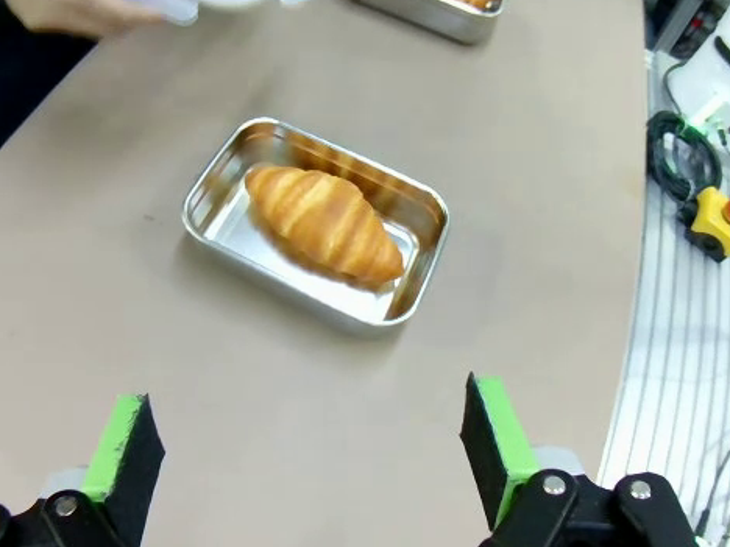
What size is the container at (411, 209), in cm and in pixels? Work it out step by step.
Physical size ~ 19.9 cm
Edge pixels: (206, 168), (428, 278)
Apparent size = sqrt((428 - 206)**2 + (278 - 168)**2) = 248 px
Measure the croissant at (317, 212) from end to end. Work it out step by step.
Physical size ~ 13.5 cm
Edge pixels: (270, 165), (386, 281)
Apparent size = sqrt((386 - 270)**2 + (281 - 165)**2) = 164 px
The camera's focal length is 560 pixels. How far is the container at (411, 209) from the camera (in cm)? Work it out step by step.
Distance from the camera = focal length * physical size / apparent size = 560 * 19.9 / 248 = 44.9 cm
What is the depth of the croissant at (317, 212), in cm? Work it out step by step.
Distance from the camera = focal length * physical size / apparent size = 560 * 13.5 / 164 = 46.1 cm
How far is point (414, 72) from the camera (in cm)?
58.9
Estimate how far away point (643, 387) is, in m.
0.576
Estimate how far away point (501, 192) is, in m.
0.528
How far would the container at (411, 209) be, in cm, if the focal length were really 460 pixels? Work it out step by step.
Distance from the camera = focal length * physical size / apparent size = 460 * 19.9 / 248 = 36.9 cm
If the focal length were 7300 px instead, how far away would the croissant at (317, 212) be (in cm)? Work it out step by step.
Distance from the camera = focal length * physical size / apparent size = 7300 * 13.5 / 164 = 600.9 cm
